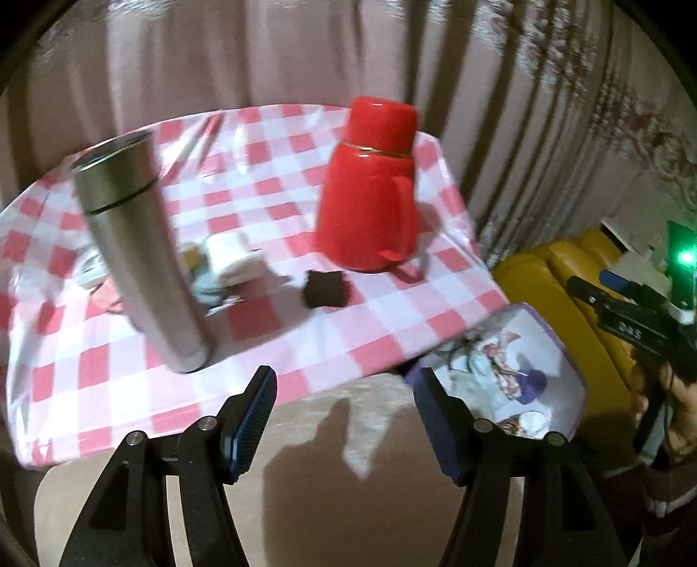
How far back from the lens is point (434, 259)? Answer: 42.1 cm
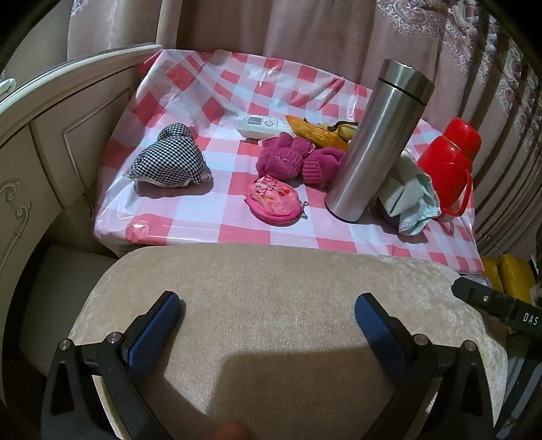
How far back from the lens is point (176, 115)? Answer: 31.4 cm
